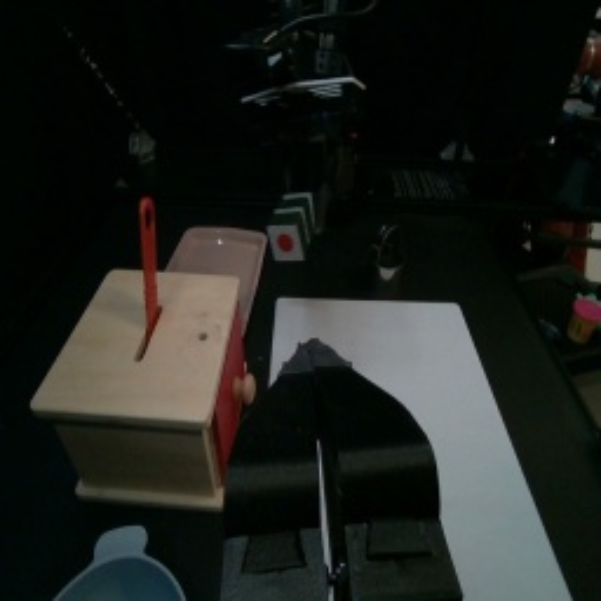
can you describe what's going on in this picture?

a black gripper is reaching over a dark table with a flat white board on it. to the left there's a wooden box with a red stick poking out of its top, plus a pale pink tray and part of a blue bowl. some small tiles with green sides stand further back, and the background is mostly dark.

In this picture, how far from the camera is the spot at x=17, y=456?

Roughly 36.9 cm.

Work out how far the spot at x=360, y=214 is from the camera's viewpoint.

About 66.0 cm from the camera.

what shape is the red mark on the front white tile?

a round dot

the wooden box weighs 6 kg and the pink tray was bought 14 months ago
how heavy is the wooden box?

6 kg

For the spot at x=109, y=92 and the box at x=153, y=365, which is farther from the camera?

Looks like the spot at x=109, y=92.

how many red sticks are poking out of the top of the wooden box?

one

